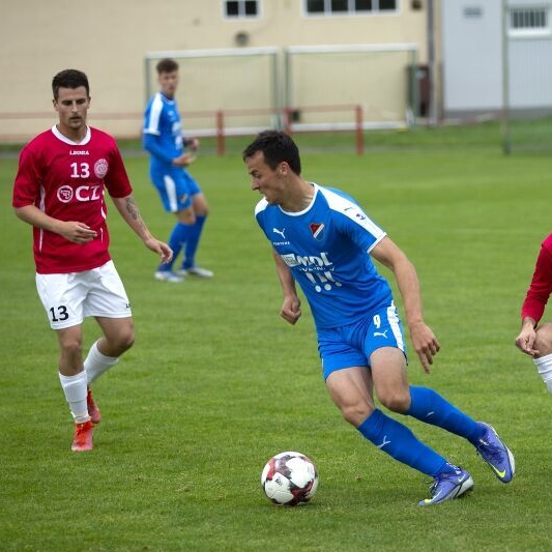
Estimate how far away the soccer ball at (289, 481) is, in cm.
1178.9
